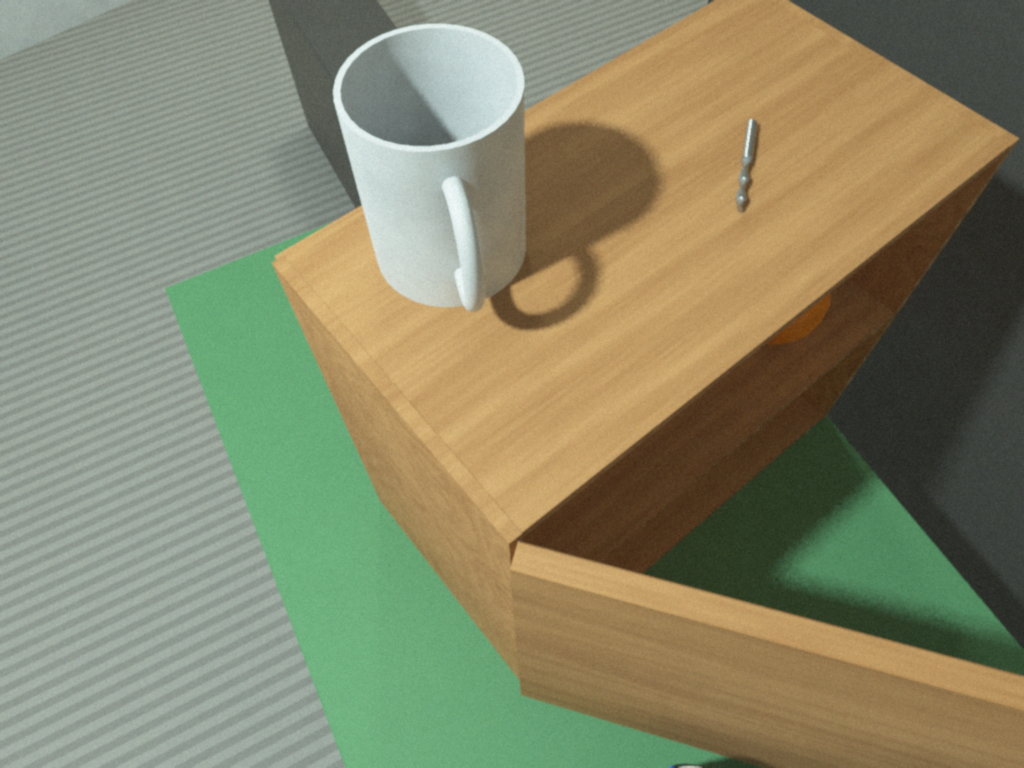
Query: Please identify which of the mug near (417, 183) and the surface at (16, 710) is nearest the camera.
[A] the mug near (417, 183) [B] the surface at (16, 710)
Result: A
Query: farther from camera: the surface at (505, 378) than the surface at (242, 501)?
[A] Yes [B] No
Result: B
Query: Answer this for the image: the surface at (750, 764) closer to the camera than the surface at (793, 698)?
[A] No [B] Yes
Result: A
Query: How far is the surface at (505, 378) away from the mug near (417, 183)?
[A] 11.0 cm [B] 7.3 cm [C] 4.8 cm
Result: A
Query: Can you tell how far the surface at (29, 627) is from the camera?
[A] 93.1 cm [B] 144.0 cm
Result: B
Query: How much distance separates the camera from the surface at (398, 159)?
[A] 10.4 cm [B] 33.4 cm [C] 18.7 cm
Result: B
